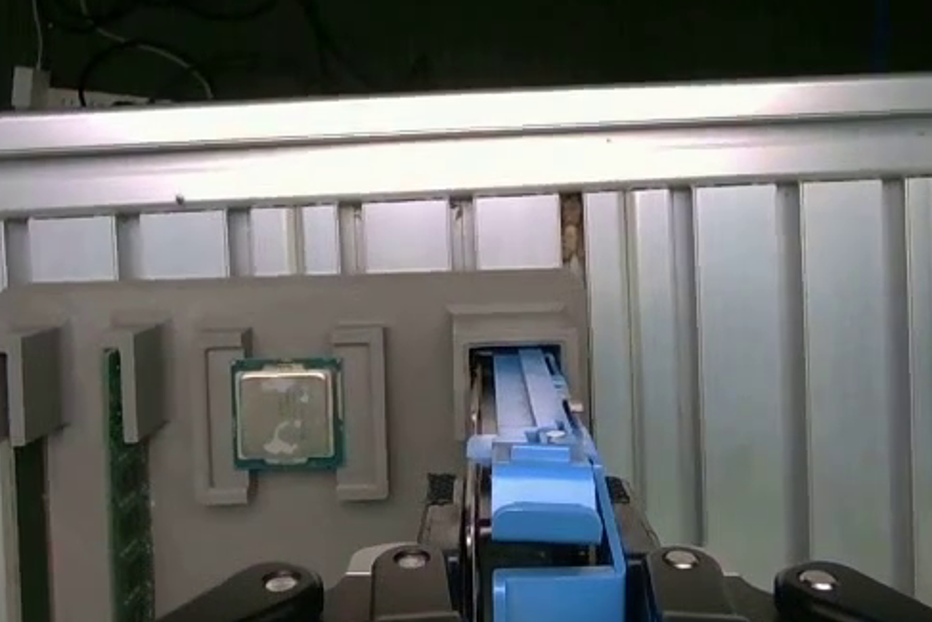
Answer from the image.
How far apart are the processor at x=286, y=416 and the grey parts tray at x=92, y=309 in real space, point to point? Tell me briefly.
7.8 centimetres
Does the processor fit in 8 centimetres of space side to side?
yes
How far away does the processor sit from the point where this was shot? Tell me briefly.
The camera is 25.1 centimetres from the processor.
